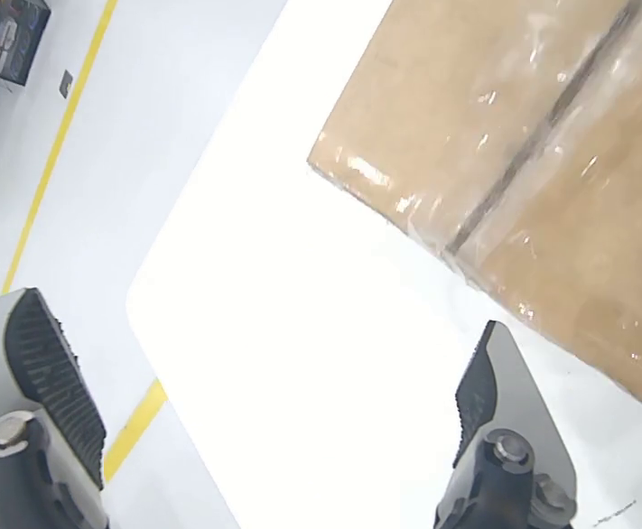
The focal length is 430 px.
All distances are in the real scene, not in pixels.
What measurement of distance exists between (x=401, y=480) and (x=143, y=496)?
5.093 ft

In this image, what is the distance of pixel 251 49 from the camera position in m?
1.406

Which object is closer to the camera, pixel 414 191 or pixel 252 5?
pixel 414 191

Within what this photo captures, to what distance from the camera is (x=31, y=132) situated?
7.688 ft

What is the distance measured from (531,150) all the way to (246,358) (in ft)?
1.319

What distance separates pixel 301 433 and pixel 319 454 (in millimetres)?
31

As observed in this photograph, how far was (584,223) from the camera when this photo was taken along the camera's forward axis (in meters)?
0.201

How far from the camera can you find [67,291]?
6.526 feet

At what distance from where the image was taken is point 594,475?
328mm

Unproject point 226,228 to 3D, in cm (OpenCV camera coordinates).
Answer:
(-12.4, -4.7, 56.2)

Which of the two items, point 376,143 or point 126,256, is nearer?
point 376,143

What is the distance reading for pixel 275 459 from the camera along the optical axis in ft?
1.610

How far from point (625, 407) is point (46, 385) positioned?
0.377 metres

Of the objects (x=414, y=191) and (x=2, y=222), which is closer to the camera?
(x=414, y=191)

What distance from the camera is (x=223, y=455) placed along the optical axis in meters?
0.536

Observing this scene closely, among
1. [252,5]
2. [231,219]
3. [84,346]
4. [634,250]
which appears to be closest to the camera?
[634,250]

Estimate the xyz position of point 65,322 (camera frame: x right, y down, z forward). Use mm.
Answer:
(-1263, 282, 1982)

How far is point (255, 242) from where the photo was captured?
0.533 metres

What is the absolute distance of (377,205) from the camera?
26.3 cm

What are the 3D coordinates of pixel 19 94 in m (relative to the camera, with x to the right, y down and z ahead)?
(-1.826, -1.049, 2.466)

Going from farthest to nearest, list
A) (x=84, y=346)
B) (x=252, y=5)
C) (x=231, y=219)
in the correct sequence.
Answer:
1. (x=84, y=346)
2. (x=252, y=5)
3. (x=231, y=219)

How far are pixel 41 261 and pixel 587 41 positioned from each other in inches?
100.72

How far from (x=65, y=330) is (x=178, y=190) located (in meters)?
1.035
